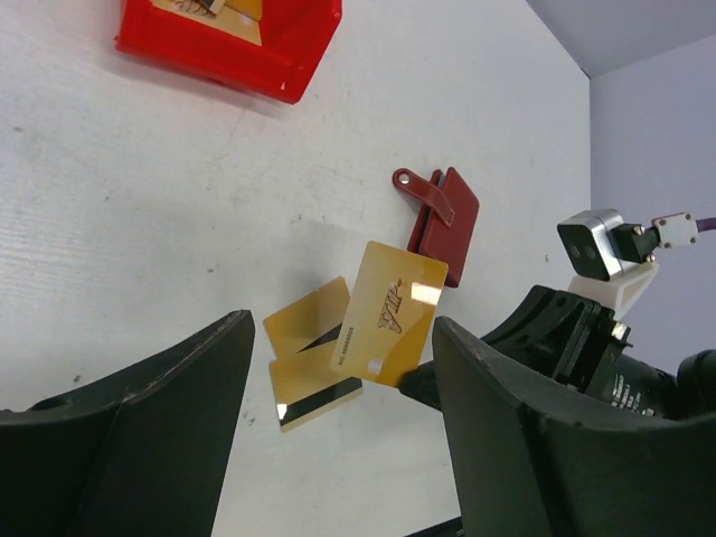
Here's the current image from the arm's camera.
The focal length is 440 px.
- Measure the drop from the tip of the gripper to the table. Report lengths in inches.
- The drop is 6.5 inches.
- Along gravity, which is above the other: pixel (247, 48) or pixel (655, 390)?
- It's pixel (655, 390).
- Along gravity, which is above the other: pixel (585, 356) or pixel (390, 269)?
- Pixel (585, 356) is higher.
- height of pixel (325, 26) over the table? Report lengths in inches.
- It's 2.8 inches up.
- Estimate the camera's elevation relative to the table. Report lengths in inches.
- The camera is at 10.9 inches.
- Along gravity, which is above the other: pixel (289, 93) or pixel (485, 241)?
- It's pixel (289, 93).
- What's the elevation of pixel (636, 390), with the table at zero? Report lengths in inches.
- Its height is 7.8 inches.
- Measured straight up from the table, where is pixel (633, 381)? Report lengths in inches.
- It's 7.7 inches up.
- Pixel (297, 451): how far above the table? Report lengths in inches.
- Its height is 0.0 inches.
